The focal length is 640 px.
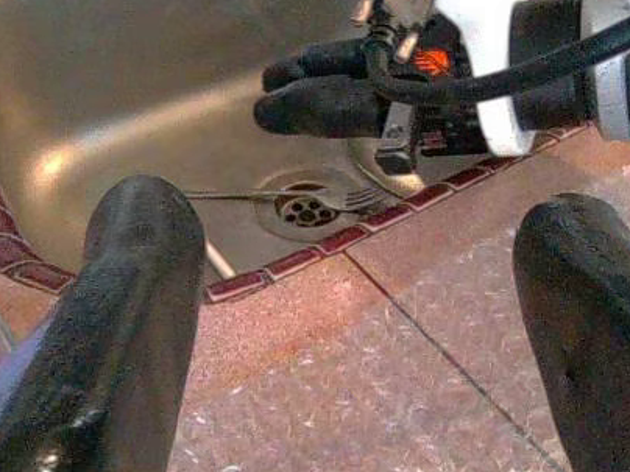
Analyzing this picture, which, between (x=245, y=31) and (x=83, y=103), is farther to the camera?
(x=245, y=31)

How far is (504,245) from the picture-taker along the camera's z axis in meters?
0.213

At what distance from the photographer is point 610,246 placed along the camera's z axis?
0.269 ft

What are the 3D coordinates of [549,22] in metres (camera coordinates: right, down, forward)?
(0.078, -0.071, 0.205)

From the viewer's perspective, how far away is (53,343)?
0.063 metres

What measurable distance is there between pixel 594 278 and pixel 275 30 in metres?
0.496

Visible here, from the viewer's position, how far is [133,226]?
86mm

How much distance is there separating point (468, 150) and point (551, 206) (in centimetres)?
14.2

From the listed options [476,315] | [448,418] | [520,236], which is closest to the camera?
[520,236]

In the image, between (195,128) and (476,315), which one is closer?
(476,315)

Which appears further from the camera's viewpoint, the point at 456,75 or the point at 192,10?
the point at 192,10

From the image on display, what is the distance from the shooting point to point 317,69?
0.256 meters

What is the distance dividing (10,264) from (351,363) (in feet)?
0.391

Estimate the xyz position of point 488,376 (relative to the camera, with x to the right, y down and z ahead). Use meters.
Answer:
(0.049, 0.040, 0.178)

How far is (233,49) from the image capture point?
1.706 feet

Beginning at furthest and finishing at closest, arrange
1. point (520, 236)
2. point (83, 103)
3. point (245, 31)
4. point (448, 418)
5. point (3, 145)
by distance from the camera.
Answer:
point (245, 31)
point (83, 103)
point (3, 145)
point (448, 418)
point (520, 236)

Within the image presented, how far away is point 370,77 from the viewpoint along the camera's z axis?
0.191 meters

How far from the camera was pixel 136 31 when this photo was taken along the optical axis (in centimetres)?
46.2

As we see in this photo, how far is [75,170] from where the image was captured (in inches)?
18.02

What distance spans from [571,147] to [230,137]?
12.69 inches

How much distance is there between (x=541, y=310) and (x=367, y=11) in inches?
4.98

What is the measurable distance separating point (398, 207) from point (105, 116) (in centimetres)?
32.6

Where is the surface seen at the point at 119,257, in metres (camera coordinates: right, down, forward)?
(-0.024, 0.003, 0.078)
